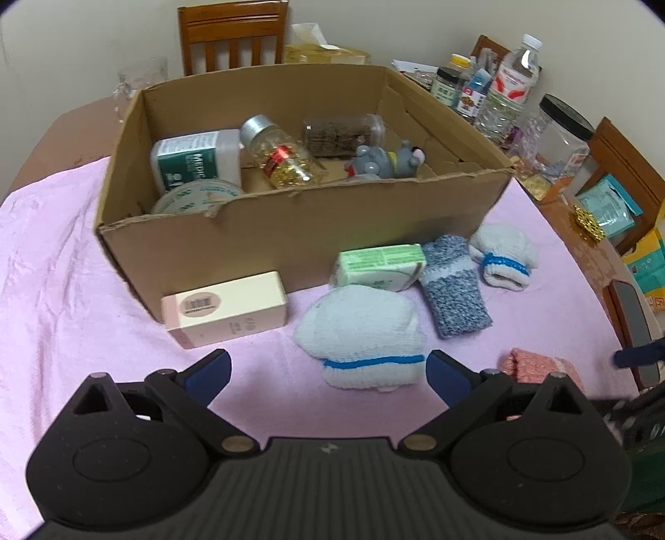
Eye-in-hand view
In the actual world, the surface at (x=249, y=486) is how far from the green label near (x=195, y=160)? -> 255 millimeters
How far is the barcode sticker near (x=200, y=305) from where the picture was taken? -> 176 millimeters
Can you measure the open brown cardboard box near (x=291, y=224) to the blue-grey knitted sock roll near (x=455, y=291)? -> 123 millimeters
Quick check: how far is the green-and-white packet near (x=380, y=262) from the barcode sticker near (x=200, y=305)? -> 120 millimeters
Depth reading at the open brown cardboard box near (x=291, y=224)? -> 164 millimeters
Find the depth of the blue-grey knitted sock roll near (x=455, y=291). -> 206 millimeters
